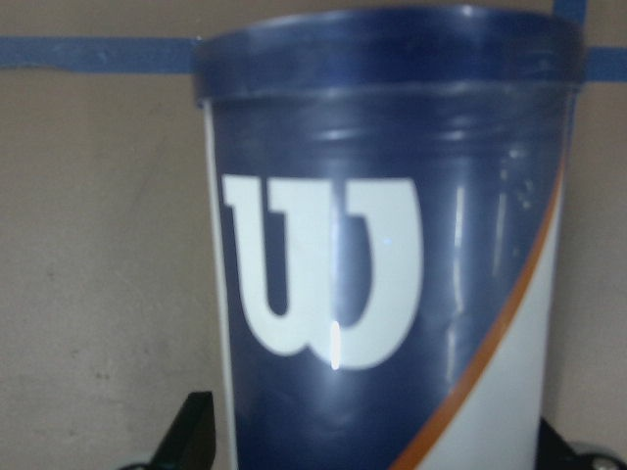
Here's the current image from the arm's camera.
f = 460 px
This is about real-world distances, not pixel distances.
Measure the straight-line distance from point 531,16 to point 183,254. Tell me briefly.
As the crow flies, point 531,16 to point 183,254 is 0.114 metres.
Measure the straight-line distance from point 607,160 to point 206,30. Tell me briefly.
As the crow flies, point 607,160 to point 206,30 is 0.125 metres.
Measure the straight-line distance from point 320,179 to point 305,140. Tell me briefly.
As the crow flies, point 320,179 to point 305,140 is 0.006 metres.
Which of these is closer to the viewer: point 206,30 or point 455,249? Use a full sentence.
Between point 206,30 and point 455,249, the lens is nearest to point 455,249.
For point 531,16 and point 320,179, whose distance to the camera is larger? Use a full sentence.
Of the two, point 531,16 and point 320,179, the farther is point 531,16.
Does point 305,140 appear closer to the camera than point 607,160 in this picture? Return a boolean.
true
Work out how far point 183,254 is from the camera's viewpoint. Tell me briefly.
Measured from the camera, point 183,254 is 0.142 metres away.
